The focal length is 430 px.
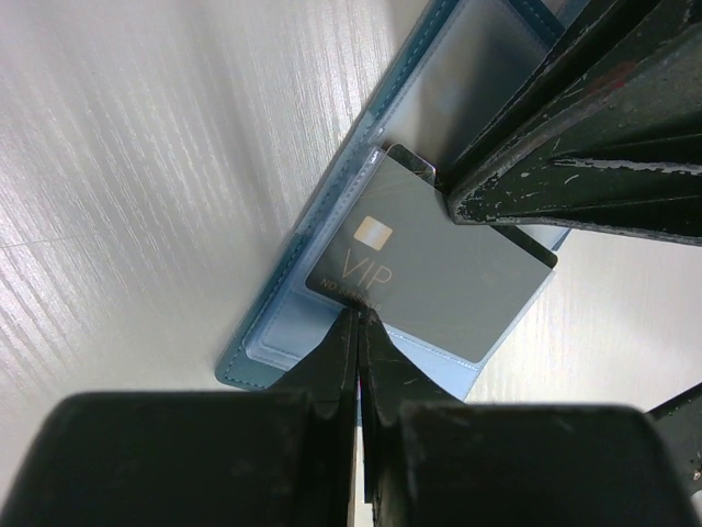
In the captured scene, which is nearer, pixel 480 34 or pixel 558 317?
pixel 480 34

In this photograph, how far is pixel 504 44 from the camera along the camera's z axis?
133 millimetres

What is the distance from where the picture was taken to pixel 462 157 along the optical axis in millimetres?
136

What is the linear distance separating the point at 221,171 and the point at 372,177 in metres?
0.044

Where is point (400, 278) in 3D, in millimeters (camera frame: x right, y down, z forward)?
(15, 5, 147)

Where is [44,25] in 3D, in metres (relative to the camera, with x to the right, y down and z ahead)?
(-0.070, -0.054, 0.095)

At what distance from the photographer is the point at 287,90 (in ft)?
0.390

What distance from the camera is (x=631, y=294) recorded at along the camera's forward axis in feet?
0.702

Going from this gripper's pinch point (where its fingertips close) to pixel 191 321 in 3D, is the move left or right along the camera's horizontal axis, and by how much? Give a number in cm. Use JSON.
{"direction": "left", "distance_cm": 5.3}

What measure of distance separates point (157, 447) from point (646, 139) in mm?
117

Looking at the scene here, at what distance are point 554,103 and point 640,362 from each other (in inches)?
8.08

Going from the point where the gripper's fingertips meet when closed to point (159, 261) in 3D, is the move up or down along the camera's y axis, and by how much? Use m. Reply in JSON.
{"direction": "up", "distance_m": 0.020}

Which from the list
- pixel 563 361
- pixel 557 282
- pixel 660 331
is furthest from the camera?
pixel 660 331

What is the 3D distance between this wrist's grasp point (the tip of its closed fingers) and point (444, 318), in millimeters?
34

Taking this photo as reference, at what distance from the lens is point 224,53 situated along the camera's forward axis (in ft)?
0.360

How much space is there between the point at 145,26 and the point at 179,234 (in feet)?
0.174

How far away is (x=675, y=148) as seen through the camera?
98mm

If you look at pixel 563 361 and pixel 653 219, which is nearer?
pixel 653 219

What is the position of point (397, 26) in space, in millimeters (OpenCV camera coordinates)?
(12, -68, 123)

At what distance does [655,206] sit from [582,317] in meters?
0.105

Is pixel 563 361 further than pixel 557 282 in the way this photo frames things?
Yes

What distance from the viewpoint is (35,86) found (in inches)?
3.89

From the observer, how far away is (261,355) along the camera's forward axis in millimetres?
144

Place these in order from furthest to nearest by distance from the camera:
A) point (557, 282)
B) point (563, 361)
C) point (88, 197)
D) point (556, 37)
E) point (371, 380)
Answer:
point (563, 361)
point (557, 282)
point (556, 37)
point (88, 197)
point (371, 380)

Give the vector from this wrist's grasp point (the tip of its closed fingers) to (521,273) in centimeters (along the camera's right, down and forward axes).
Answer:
(6.2, -1.5, 1.5)

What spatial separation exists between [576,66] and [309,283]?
9.6 centimetres

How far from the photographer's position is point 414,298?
0.152m
